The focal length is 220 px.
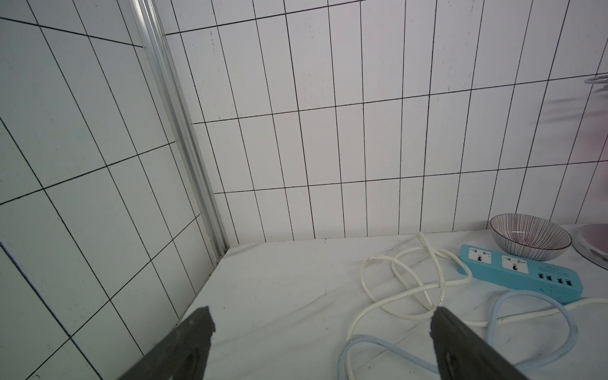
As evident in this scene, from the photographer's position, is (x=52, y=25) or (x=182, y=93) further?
(x=182, y=93)

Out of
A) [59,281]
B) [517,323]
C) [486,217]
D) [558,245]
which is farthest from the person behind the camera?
[486,217]

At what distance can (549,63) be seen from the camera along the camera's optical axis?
0.37 meters

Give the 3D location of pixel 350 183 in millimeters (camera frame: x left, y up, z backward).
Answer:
(-108, 14, -498)

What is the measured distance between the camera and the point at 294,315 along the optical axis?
370 millimetres

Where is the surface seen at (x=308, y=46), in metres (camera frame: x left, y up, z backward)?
(-0.010, 0.247, -0.410)

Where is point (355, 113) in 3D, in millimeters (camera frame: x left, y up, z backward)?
(-106, 143, -443)

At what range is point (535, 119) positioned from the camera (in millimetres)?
408

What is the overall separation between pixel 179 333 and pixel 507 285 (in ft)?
1.58

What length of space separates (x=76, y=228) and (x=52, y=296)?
0.07 meters

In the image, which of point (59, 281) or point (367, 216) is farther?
point (367, 216)

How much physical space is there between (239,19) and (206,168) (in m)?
0.29

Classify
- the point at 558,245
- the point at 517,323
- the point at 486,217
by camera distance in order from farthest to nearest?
the point at 486,217 → the point at 558,245 → the point at 517,323

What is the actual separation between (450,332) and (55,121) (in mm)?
433

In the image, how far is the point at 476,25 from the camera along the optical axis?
368 mm

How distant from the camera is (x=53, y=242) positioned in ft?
0.91

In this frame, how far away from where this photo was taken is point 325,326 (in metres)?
0.34

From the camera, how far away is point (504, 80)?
392 millimetres

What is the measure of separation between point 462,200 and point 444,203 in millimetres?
38

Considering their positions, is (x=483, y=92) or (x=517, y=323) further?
(x=483, y=92)

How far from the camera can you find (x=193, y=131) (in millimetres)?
489

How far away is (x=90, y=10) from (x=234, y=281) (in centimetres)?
46.3

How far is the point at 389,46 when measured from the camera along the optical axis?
395 millimetres
